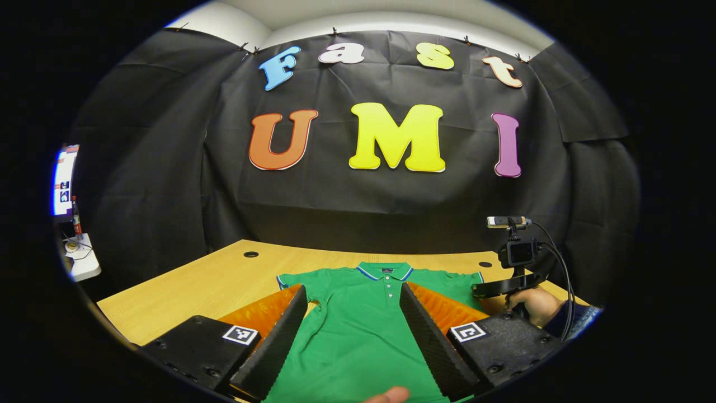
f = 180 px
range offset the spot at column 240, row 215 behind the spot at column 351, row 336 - 17 inches
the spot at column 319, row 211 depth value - 25 inches
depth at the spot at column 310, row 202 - 24 inches
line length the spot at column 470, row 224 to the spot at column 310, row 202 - 24 inches
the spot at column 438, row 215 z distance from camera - 24 inches
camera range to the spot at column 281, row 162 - 24 inches
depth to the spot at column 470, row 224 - 23 inches
